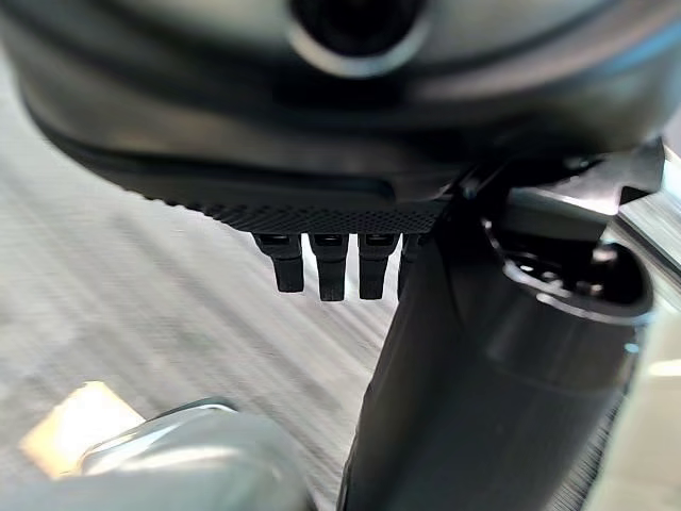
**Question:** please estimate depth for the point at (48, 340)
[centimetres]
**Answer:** I'd estimate 54.4 centimetres.

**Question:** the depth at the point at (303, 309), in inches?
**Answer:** That's 24.0 inches.

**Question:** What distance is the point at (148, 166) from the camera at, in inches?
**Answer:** Close to 2.4 inches.

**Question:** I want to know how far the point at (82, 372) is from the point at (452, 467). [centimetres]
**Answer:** ~68.2 centimetres

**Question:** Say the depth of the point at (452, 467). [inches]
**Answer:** About 2.4 inches.

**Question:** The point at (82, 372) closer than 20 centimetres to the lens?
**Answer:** Nope.

